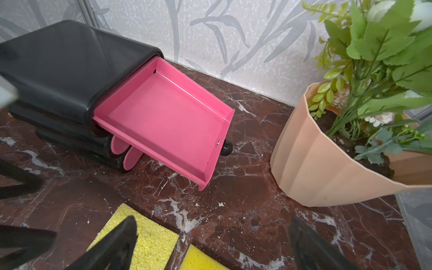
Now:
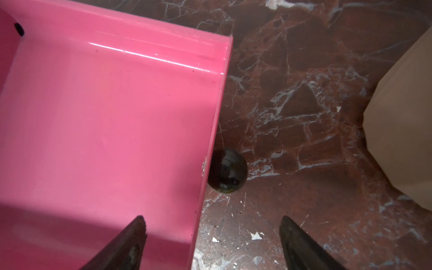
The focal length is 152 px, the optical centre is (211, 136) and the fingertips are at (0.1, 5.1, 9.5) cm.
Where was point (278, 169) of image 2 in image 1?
[236, 173]
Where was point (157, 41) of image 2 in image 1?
[206, 98]
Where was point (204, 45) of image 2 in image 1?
[222, 107]
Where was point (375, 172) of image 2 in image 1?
[273, 182]
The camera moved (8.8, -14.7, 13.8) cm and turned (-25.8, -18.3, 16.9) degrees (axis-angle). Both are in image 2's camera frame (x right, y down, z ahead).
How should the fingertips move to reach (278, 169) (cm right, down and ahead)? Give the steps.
Same point in image 1: (236, 173)
Lens distortion: small
Corrected for the turn = (236, 173) rotated by (25.8, 18.3, -16.9) degrees = (291, 86)
Shift in y = 86 - 169 = -83 px
Pixels from centre = 86 - 136 = -50 px
Depth = (focal length * move down - pixels from centre * move ahead) / shift = (152 * (-14.7) - (-50) * 13.8) / (-83) = (-2234.4 - (-690)) / (-83) = -1544.4 / (-83) = 18.6 cm
Right of the camera ≈ 8.3 cm
Down from the camera ≈ 3.9 cm
From the fingertips = (right, down, depth) - fingertips = (8.3, 3.9, 18.6) - (0.1, 5.1, 9.5) = (8.2, -1.2, 9.1) cm
Between the fingers? no
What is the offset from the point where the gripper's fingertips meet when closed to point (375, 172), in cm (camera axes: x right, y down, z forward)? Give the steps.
Same point in image 1: (273, 182)
Lens distortion: small
Corrected for the turn = (273, 182) rotated by (25.8, 18.3, -16.9) degrees = (343, 82)
Shift in y = 82 - 172 = -90 px
Pixels from centre = 82 - 136 = -54 px
Depth = (focal length * move down - pixels from centre * move ahead) / shift = (152 * (-14.7) - (-54) * 13.8) / (-90) = (-2234.4 - (-745.2)) / (-90) = -1489.2 / (-90) = 16.5 cm
Right of the camera ≈ 18.0 cm
Down from the camera ≈ 3.6 cm
From the fingertips = (right, down, depth) - fingertips = (18.0, 3.6, 16.5) - (0.1, 5.1, 9.5) = (17.9, -1.5, 7.0) cm
Between the fingers? no
